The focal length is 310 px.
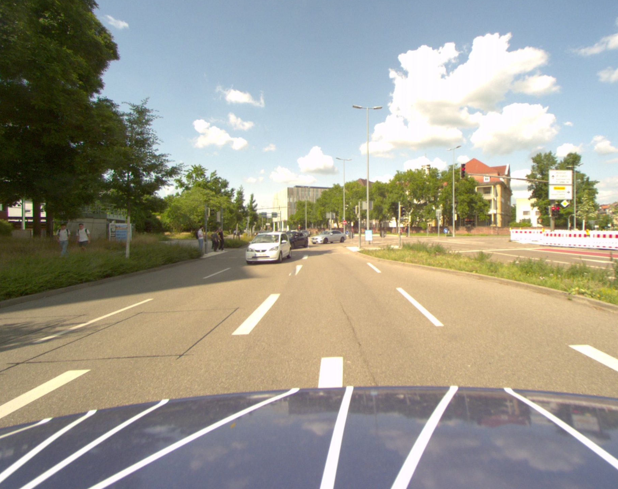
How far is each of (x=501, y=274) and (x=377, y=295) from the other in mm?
4816

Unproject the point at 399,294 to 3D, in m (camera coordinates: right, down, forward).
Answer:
(2.28, 1.22, 7.40)

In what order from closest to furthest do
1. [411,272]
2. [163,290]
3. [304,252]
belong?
[163,290], [411,272], [304,252]

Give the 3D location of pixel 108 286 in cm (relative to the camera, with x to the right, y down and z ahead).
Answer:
(-645, 134, 1125)

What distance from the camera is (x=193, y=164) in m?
69.6

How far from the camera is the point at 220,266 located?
15.7 metres

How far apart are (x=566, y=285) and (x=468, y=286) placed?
2.24 meters

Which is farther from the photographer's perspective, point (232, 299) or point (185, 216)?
point (185, 216)

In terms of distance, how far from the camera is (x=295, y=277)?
11270 mm

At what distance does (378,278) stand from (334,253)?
10510mm

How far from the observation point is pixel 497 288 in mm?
7391

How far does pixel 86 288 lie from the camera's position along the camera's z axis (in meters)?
10.4

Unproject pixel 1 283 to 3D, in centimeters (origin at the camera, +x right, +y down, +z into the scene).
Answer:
(-734, 91, 866)

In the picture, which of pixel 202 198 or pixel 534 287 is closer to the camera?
pixel 534 287

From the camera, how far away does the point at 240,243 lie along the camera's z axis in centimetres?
2923

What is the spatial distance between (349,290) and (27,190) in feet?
55.8

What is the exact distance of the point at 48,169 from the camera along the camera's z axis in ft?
53.2

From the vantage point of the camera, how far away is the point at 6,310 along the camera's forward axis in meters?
8.08

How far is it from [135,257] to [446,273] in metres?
12.8

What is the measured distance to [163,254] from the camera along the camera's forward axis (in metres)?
15.9

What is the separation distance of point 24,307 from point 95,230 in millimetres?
21977

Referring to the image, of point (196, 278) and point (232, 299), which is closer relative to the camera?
point (232, 299)

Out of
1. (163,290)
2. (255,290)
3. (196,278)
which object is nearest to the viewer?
(255,290)
